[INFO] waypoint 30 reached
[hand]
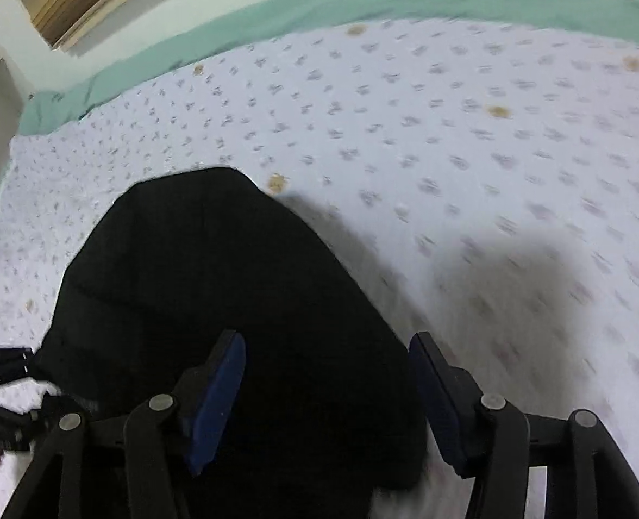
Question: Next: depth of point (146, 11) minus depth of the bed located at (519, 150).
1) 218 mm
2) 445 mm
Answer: 1

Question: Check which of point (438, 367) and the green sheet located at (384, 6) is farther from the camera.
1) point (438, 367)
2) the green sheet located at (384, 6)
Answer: 2

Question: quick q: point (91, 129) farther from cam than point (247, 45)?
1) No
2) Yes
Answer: 2

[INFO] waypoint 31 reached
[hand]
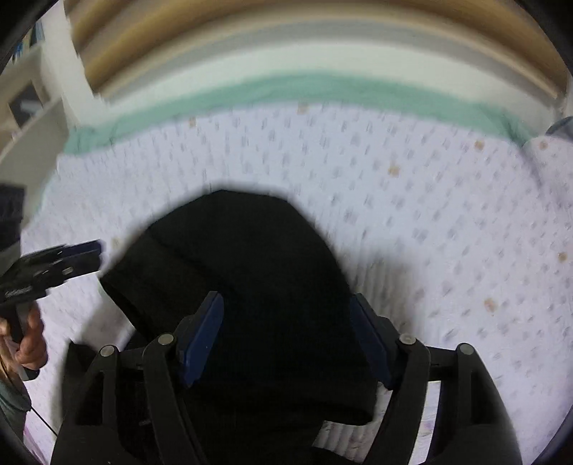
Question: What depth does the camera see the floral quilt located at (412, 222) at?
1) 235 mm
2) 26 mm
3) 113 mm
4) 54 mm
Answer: 1

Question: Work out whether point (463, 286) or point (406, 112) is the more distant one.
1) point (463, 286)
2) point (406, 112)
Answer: 2

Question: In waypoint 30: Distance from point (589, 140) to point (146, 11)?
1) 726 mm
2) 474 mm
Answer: 1

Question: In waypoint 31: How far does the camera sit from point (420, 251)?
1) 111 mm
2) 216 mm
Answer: 2

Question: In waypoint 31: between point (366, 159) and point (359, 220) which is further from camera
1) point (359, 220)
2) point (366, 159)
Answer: 2

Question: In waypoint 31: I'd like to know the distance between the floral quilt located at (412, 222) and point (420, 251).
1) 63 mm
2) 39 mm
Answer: 2

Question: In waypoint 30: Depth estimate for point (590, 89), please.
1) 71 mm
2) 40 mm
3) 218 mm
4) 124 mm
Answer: 3

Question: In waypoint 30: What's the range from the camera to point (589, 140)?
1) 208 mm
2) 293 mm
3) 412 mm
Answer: 1

